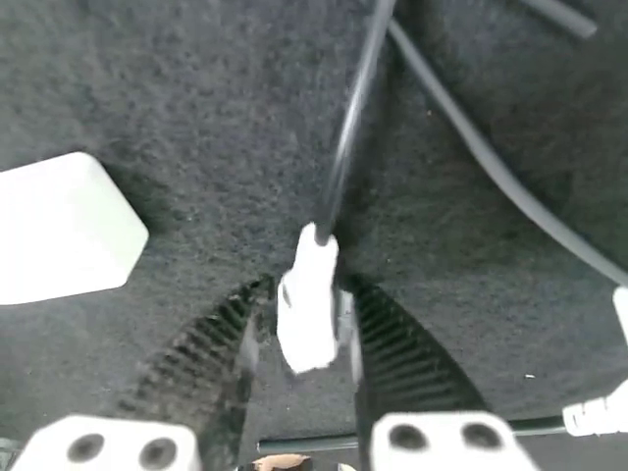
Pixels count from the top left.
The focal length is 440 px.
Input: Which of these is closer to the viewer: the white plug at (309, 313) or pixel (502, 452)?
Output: pixel (502, 452)
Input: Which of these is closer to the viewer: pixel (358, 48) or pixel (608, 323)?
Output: pixel (358, 48)
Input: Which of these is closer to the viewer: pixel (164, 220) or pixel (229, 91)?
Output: pixel (229, 91)
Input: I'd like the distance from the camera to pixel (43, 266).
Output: 11.1 cm
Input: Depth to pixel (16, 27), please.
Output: 9.1 cm
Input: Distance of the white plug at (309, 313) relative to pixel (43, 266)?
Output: 6.8 cm
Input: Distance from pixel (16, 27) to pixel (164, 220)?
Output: 5.4 cm
